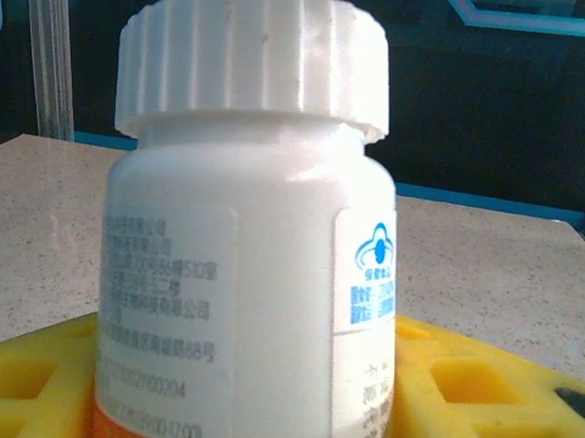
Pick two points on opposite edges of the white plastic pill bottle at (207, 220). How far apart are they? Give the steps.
Physical size ≈ 3.9 cm
Opposite edges: (104, 219), (396, 223)
Apparent size = √((396 − 104)² + (223 − 219)²) = 292 px
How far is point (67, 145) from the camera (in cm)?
65.0
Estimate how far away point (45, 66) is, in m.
0.668
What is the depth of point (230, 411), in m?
0.051
